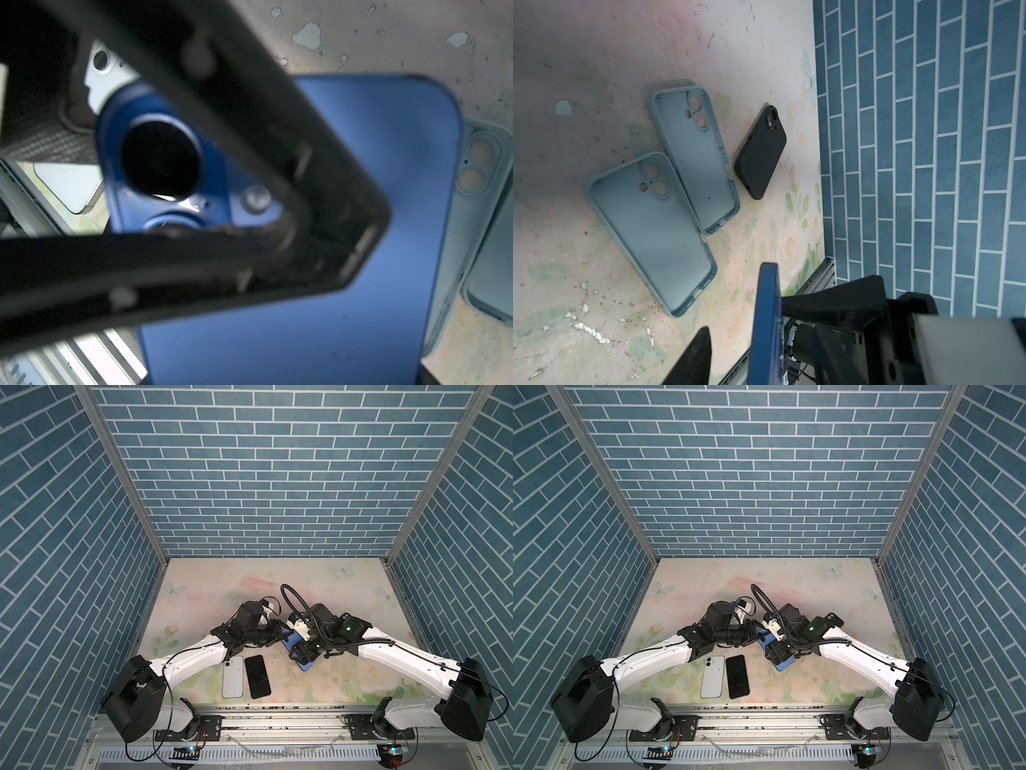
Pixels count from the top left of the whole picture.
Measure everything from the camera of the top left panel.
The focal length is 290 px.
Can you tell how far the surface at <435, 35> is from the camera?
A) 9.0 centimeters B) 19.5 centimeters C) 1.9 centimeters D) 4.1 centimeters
B)
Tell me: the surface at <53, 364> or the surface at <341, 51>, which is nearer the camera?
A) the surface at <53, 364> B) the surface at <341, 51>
B)
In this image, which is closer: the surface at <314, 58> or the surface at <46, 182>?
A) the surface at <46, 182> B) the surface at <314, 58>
B)
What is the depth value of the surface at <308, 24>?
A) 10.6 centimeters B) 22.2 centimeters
B)
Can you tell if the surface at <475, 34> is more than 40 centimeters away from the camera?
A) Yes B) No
B)
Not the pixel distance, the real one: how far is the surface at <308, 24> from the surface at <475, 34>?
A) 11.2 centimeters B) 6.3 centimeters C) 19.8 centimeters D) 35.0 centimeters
A)
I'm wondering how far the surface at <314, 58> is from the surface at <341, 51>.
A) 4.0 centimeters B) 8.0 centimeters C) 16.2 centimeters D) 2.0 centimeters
D)
